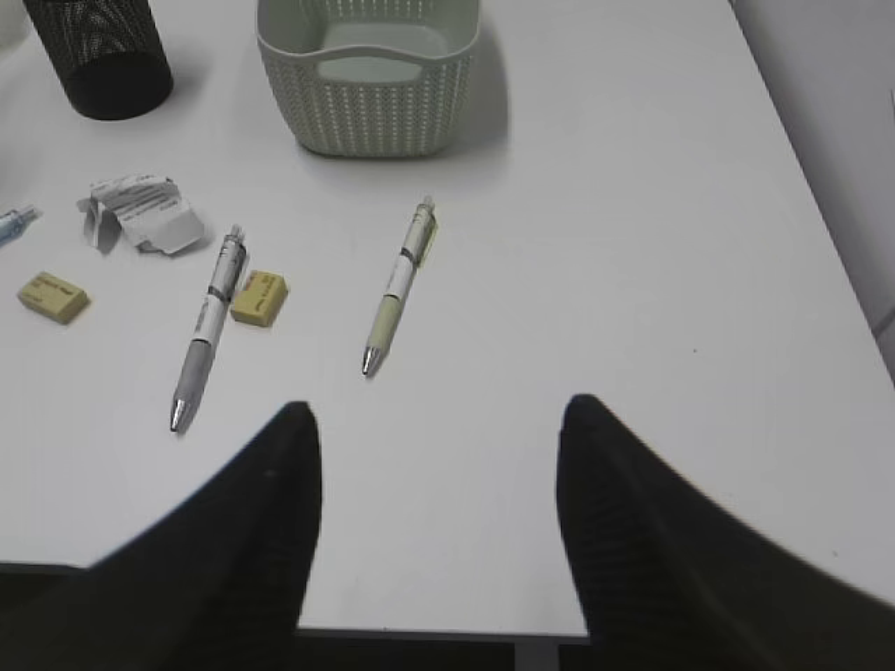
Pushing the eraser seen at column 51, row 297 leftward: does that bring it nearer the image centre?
no
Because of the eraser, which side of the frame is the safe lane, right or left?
right
